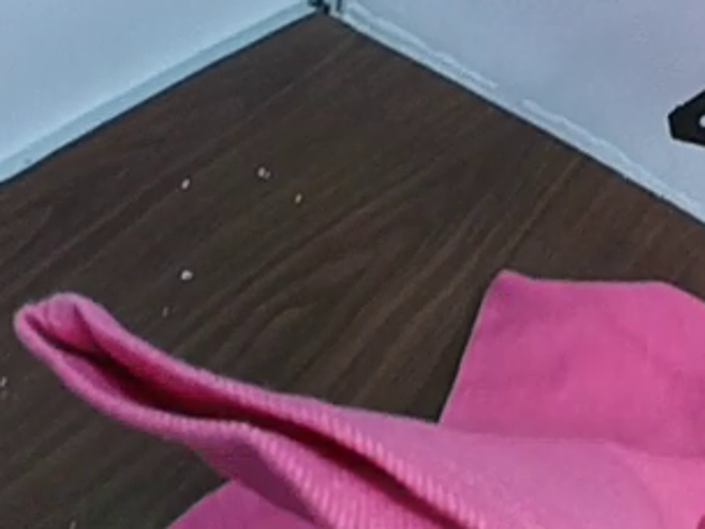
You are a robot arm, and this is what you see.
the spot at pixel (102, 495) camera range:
38.5 centimeters
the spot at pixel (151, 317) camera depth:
46.7 centimeters
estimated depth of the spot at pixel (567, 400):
40.6 centimeters
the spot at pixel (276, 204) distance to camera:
54.8 centimeters
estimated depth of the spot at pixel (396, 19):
77.0 centimeters
